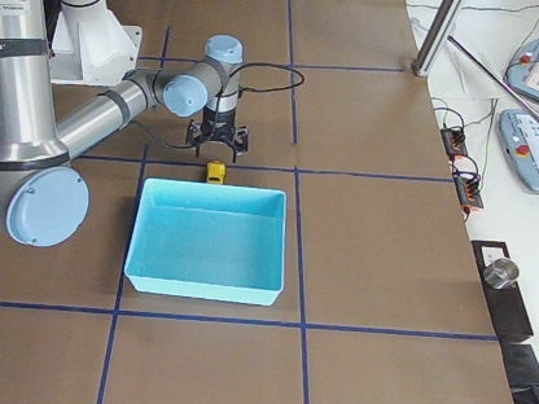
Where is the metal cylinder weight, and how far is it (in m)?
(503, 272), 1.095 m
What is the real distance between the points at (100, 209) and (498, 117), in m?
1.224
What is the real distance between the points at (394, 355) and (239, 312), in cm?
32.5
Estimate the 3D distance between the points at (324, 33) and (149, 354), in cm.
113.7
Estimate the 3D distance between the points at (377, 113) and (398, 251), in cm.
43.3
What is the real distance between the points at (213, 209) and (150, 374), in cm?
40.1
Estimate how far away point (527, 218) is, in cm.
127.7
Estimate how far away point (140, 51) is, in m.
1.496
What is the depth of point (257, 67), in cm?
146.1
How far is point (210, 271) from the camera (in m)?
1.067
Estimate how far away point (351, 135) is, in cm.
130.7
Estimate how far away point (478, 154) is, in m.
1.389
